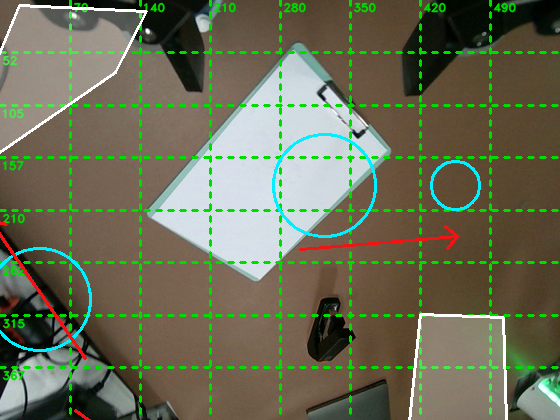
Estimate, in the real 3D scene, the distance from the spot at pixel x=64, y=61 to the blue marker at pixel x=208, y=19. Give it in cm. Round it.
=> approx. 19 centimetres
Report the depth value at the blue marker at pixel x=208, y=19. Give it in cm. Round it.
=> approx. 29 centimetres
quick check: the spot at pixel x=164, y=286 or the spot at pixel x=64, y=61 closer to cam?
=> the spot at pixel x=64, y=61
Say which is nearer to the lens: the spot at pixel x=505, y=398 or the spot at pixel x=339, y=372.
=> the spot at pixel x=339, y=372
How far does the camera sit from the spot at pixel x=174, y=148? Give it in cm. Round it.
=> approx. 44 centimetres
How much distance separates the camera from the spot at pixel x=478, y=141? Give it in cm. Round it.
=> approx. 55 centimetres
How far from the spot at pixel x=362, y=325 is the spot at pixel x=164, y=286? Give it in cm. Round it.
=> approx. 42 centimetres
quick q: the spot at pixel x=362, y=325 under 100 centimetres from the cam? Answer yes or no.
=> yes
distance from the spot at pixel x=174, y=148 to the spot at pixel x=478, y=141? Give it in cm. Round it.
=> approx. 48 centimetres
